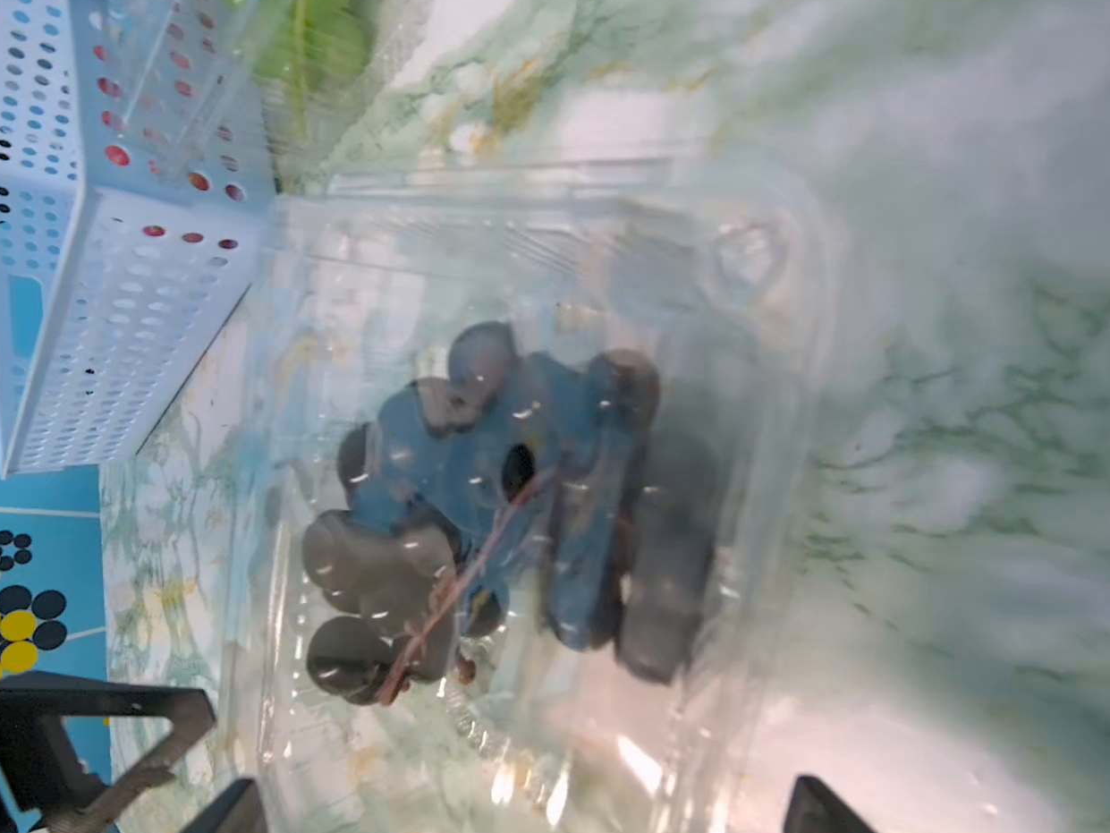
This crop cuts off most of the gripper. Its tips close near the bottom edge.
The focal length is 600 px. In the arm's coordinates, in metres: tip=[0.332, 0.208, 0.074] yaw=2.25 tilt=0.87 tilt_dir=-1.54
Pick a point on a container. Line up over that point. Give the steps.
Container: at (591, 315)
Spot straight below the gripper: (694, 706)
Offset right in the image ≈ -0.027 m
Offset up in the image ≈ 0.090 m
Image right, in the arm's axes = (cos(yaw), sin(yaw)) = (cos(2.25), sin(2.25)) = (-0.628, 0.778)
Image up, in the arm's axes = (-sin(yaw), cos(yaw)) = (-0.778, -0.628)
Move = offset right × image right + offset up × image up = -0.027 × (-0.628, 0.778) + 0.090 × (-0.778, -0.628) = (-0.053, -0.078) m
Target = tip + move = (0.332, 0.208) + (-0.053, -0.078) = (0.279, 0.130) m
Distance to move = √((-0.053)² + (-0.078)²) = 0.094 m
Lined up to begin with (within 0.02 m)? 0.094 ≥ 0.02, so no
